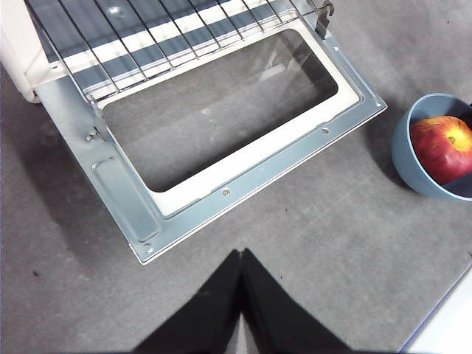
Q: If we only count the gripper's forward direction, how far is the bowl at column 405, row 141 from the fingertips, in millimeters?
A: 229mm
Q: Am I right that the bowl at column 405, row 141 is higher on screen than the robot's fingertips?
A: Yes
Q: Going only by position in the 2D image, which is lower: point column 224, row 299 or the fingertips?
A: Point column 224, row 299
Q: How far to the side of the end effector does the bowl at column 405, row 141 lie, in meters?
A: Right: 0.17m
